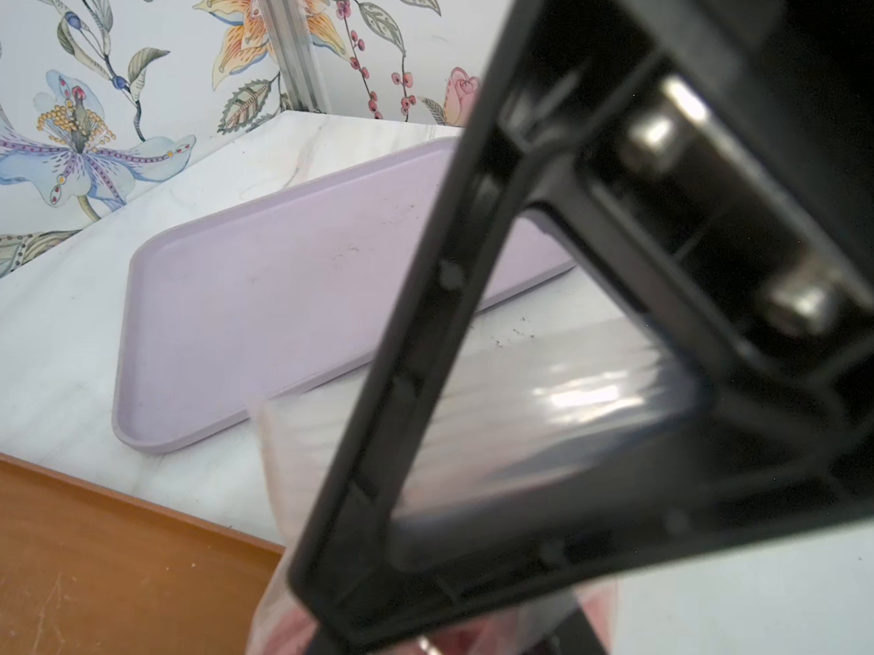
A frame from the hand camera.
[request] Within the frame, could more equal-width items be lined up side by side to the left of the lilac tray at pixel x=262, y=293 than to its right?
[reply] No
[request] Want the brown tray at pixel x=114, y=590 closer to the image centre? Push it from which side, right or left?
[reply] Left
